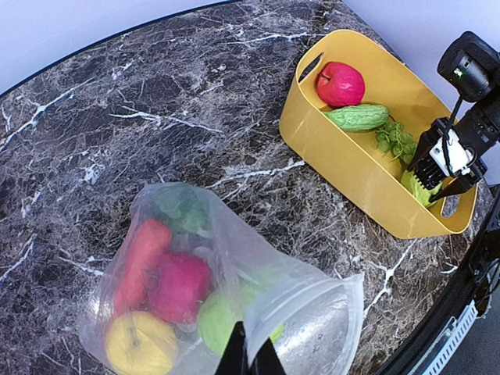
Input: Would moving the gripper right in the camera's view bring it closer to the red apple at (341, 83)?
Output: yes
Input: To come at the cucumber from its side facing the gripper, should you approach it from its left or right, in the camera's view?
Output: left
